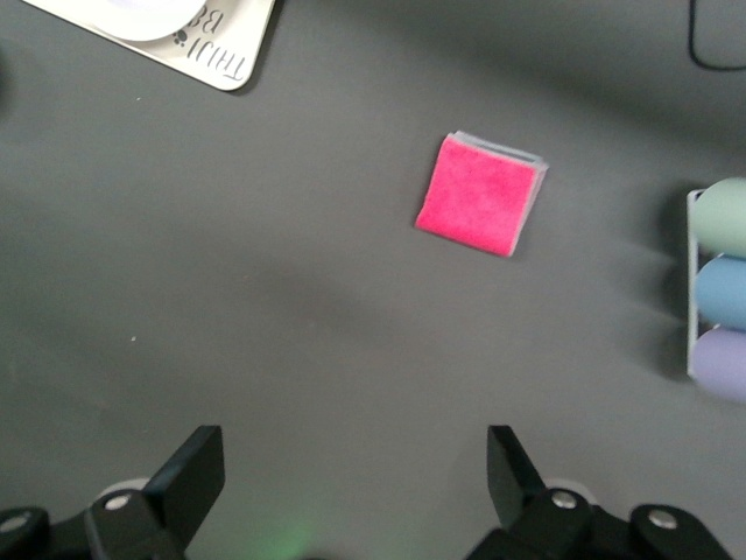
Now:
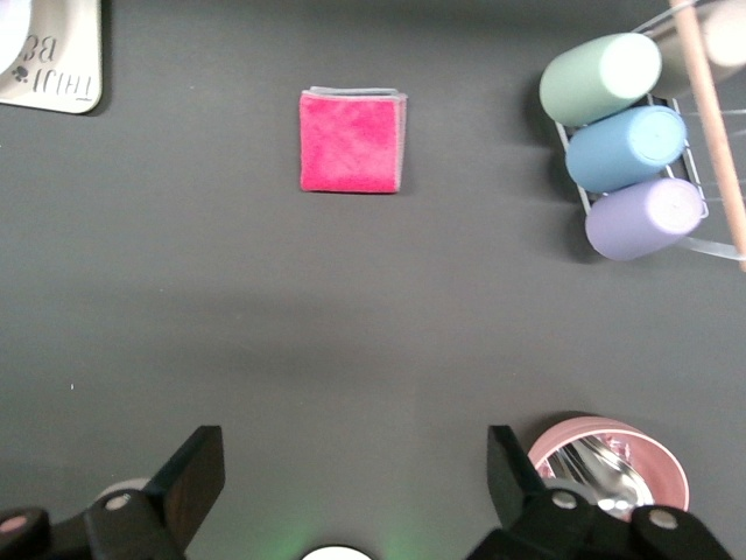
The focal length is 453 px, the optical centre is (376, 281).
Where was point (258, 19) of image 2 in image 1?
[425, 49]
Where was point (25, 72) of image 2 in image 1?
[184, 37]
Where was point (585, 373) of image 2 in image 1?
[633, 483]
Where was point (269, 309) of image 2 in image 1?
[344, 327]
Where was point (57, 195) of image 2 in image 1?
[176, 159]
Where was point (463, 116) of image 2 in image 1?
[597, 202]
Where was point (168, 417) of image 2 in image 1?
[214, 395]
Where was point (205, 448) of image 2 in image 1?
on the gripper
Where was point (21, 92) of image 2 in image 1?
[175, 55]
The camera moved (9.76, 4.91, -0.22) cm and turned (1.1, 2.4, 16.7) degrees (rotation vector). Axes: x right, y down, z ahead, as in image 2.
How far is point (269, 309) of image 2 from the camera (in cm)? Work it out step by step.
In image 1: (344, 327)
Lens distortion: small
Corrected for the turn = (344, 327) rotated by (-1.1, -2.4, -16.7) degrees = (341, 346)
Shift in x = 341 - 269 = 72 px
Pixels from centre = 341 - 376 = -35 px
Depth = (focal length * move right - pixels from centre * move ahead) / shift = (453 * 9.76 - (-35) * (-0.22)) / 72 = (4421.28 - 7.7) / 72 = 4413.58 / 72 = 61.3 cm
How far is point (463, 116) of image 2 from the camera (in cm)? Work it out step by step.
In image 1: (597, 202)
Lens distortion: small
Corrected for the turn = (597, 202) rotated by (-1.1, -2.4, -16.7) degrees = (544, 156)
Shift in x = 544 - 463 = 81 px
Pixels from centre = 544 - 376 = 168 px
Depth = (focal length * move right - pixels from centre * move ahead) / shift = (453 * 9.76 - 168 * (-0.22)) / 81 = (4421.28 - (-36.96)) / 81 = 4458.24 / 81 = 55.0 cm
